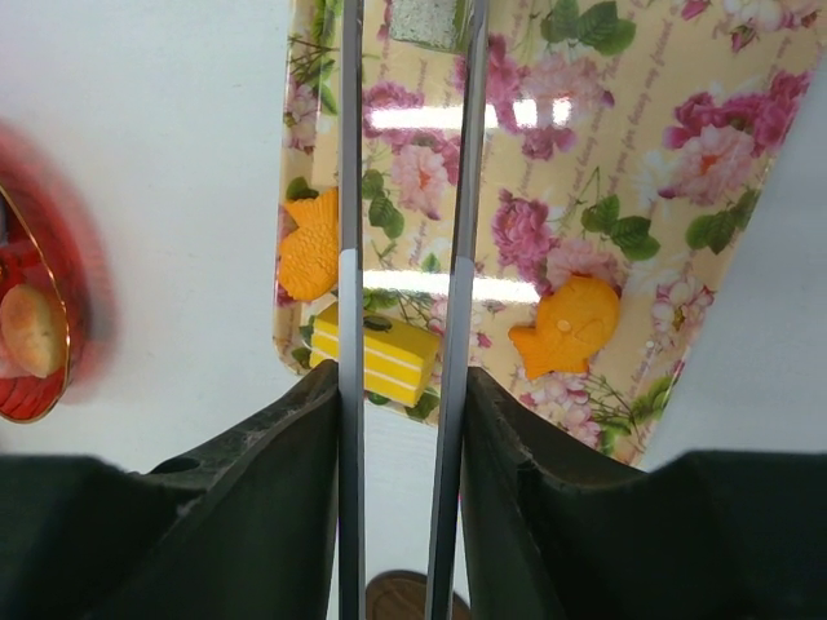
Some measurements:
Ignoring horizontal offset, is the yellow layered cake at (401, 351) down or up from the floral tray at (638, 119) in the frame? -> Down
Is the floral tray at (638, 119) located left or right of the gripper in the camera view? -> Right
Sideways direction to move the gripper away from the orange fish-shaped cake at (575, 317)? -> Left
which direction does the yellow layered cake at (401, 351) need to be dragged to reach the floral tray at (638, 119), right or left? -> Right
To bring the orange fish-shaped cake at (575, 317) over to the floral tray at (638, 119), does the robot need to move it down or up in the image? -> Up
